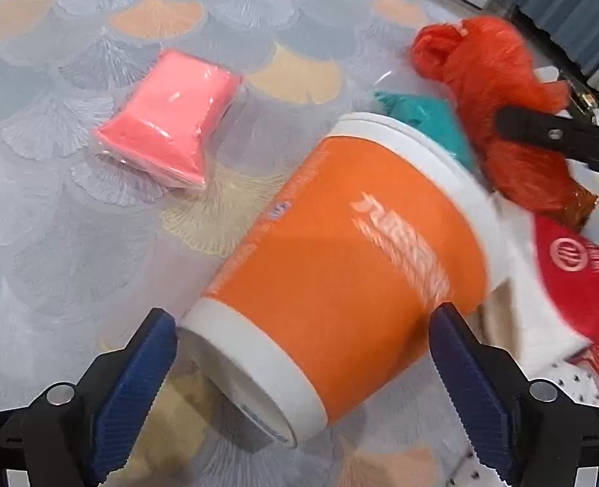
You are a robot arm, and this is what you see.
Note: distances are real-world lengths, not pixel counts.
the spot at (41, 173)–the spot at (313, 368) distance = 134 mm
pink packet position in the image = (168, 123)
